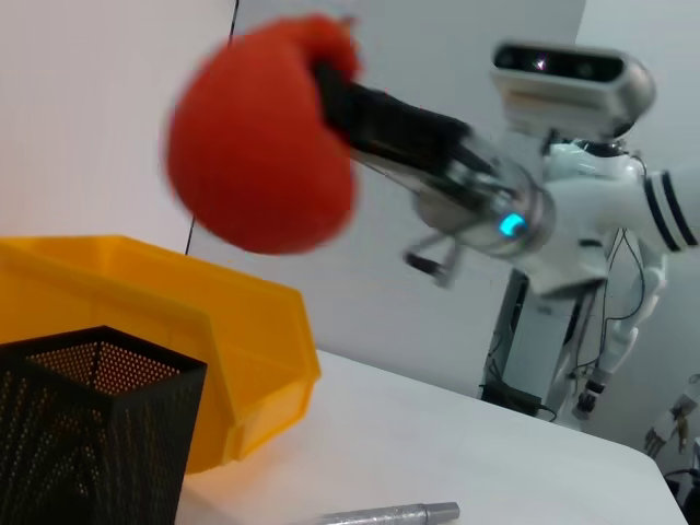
From the viewpoint of this photo, point (620, 27) is 238 cm away.
From where the picture was taken, point (550, 317) is about 244 cm away.
Point (138, 176) appears at a camera distance of 73 cm.
Point (74, 401) lies at a distance from point (620, 27) of about 253 cm.
Between point (619, 373) and point (74, 401), the one that lies farther from the camera is point (619, 373).
Of point (373, 79) and point (283, 372), the more remote from the camera is point (373, 79).
